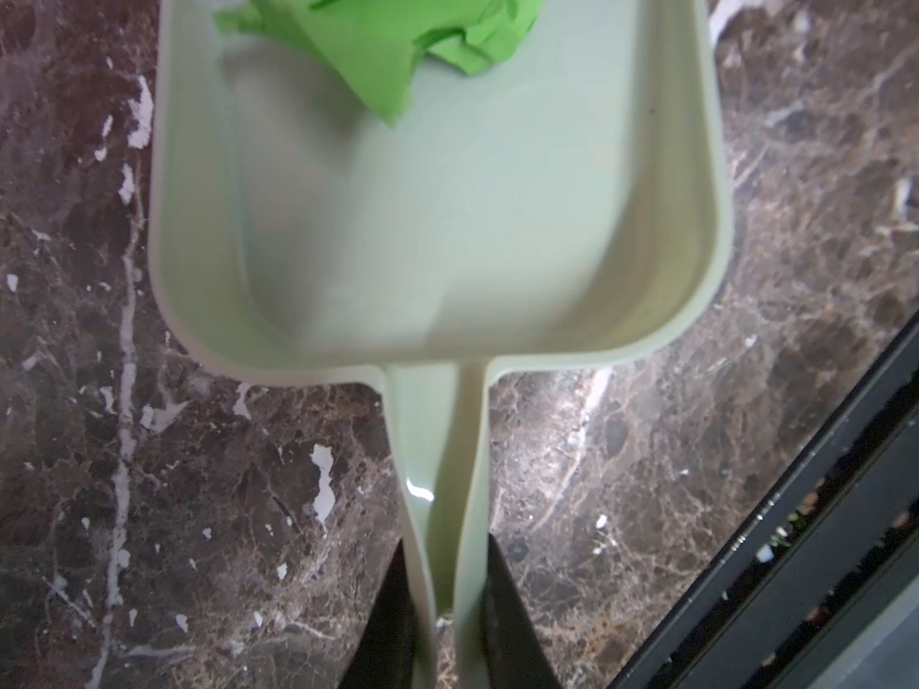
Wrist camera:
how much do we translate the arm in the plane at right angles to the fingers to target the dustpan @ column 444, row 239
Report lengths in centimeters. Positive means right and up. Answer: (0.1, 6.1)
Along the direction of approach, how far does the dustpan @ column 444, row 239 lie ahead of the tips in centimeters? Answer: 4.5
